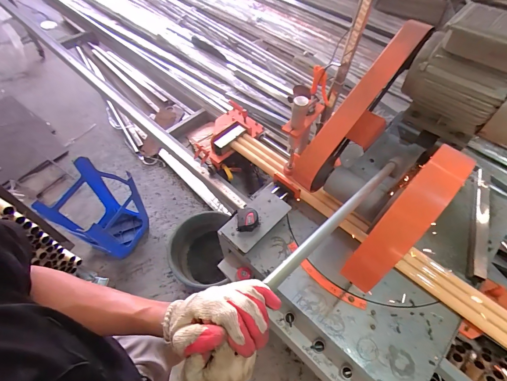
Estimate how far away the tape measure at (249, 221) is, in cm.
82.2
